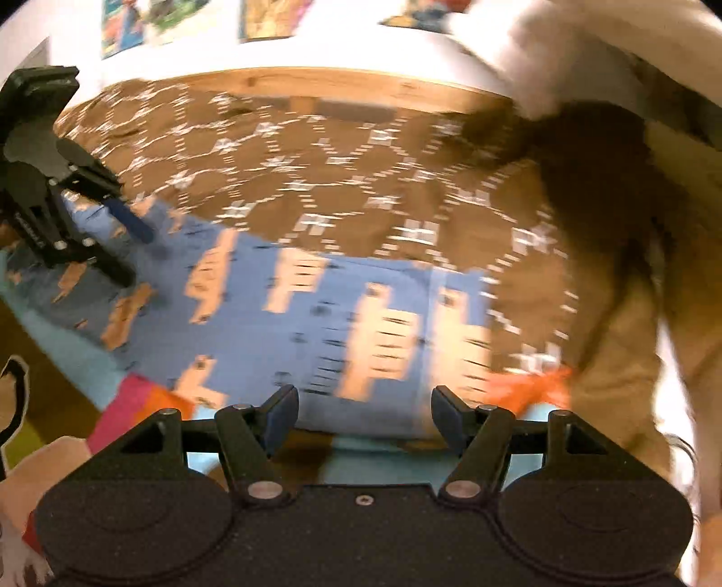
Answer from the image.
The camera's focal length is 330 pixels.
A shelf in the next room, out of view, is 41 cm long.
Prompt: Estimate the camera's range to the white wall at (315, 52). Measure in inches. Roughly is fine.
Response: 19 inches

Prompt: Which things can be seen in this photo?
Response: In view are black gripper fingers, another robotic arm, a blue cloth with tan shapes, a brown cloth with white markings, turquoise fabric, a wooden edge and colourful pictures on a white wall.

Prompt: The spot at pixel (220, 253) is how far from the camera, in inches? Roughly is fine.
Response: 12 inches

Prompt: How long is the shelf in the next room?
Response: 41 cm

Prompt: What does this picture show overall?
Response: It shows a black robot gripper facing a blue patterned cloth laid in front of a brown and white patterned cloth, with another robotic arm at the left.

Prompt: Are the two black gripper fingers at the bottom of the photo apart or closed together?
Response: The two fingers are apart, with a gap between them.

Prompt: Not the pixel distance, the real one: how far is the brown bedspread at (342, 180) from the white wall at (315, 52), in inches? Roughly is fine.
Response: 13 inches

